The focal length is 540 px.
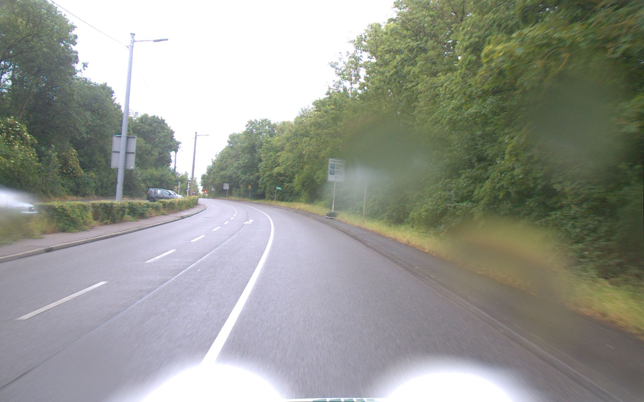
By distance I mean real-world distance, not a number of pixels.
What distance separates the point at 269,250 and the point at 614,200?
30.5 feet

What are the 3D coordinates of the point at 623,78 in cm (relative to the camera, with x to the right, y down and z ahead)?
(745, -285, 1361)

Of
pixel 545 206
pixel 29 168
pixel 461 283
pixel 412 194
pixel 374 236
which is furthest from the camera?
pixel 29 168

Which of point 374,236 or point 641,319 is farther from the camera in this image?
point 374,236

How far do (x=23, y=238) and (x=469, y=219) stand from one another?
47.4 feet

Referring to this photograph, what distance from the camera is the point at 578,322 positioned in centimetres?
654

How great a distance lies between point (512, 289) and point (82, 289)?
7.07 metres

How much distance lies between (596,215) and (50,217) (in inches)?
651

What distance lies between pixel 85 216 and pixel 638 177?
62.4 feet

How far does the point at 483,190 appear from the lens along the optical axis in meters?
17.4

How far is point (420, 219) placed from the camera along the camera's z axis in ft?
76.9

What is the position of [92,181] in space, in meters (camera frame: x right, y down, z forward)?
(-28.07, -1.90, 64.67)

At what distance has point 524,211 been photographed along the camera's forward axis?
51.9 ft

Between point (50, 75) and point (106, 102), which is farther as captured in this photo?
point (106, 102)

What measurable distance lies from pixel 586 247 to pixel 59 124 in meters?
54.6

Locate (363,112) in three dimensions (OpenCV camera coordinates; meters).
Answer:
(2.33, -5.21, 34.48)

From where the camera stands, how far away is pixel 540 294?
8472mm

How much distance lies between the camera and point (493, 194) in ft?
55.1

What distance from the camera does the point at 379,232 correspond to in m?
23.9

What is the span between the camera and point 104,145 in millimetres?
72382

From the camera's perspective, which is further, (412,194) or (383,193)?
(383,193)

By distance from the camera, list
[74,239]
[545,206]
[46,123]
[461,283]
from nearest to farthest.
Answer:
1. [461,283]
2. [545,206]
3. [74,239]
4. [46,123]

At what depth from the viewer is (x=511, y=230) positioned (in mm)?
16709
